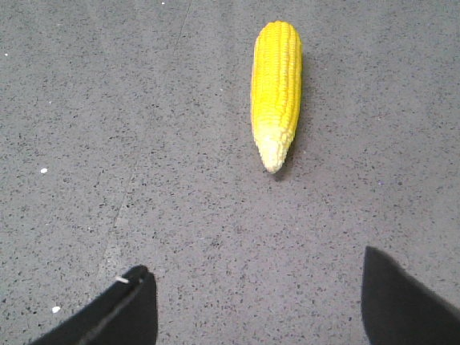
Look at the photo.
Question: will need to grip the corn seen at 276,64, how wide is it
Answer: 4.5 centimeters

